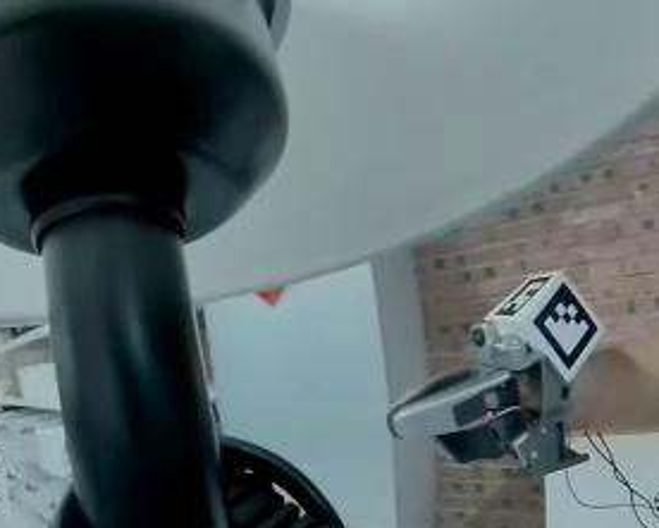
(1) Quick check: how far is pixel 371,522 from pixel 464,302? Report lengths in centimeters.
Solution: 81.9 cm
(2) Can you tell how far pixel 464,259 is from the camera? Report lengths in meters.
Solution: 1.330 m
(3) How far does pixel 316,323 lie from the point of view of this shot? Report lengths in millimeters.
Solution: 873 mm
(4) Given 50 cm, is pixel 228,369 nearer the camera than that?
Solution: no
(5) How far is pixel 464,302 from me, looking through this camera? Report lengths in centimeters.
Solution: 131.5 cm
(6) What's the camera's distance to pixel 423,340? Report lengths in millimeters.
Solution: 1288 mm
